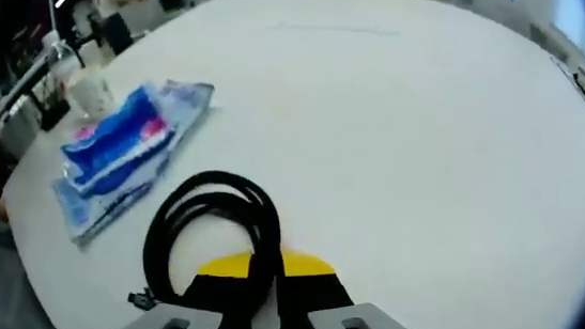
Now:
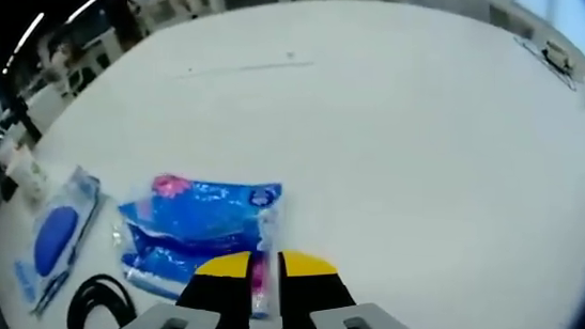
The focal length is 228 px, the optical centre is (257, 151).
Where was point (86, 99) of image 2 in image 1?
[151, 43]
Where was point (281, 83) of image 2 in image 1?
[376, 42]
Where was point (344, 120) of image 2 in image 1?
[433, 75]
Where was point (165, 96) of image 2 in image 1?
[260, 38]
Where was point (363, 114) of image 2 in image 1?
[445, 75]
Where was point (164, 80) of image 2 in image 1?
[251, 28]
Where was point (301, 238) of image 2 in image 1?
[428, 142]
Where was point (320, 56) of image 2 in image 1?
[400, 30]
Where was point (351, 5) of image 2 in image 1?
out of view
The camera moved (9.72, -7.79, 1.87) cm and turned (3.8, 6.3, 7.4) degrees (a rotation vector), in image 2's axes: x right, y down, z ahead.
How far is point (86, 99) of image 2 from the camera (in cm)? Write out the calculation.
In image 1: (151, 43)
Lens distortion: too large to triangulate
Estimated depth ≈ 50.9 cm
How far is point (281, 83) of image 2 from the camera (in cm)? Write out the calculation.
In image 1: (376, 42)
Lens distortion: too large to triangulate
Estimated depth ≈ 30.4 cm
